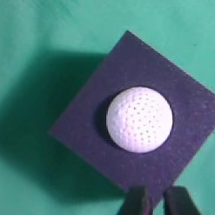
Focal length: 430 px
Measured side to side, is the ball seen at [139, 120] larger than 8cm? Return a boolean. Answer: False
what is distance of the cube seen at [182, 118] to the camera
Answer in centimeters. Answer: 25.7cm.
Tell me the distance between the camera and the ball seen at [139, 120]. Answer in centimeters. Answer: 24.6cm.
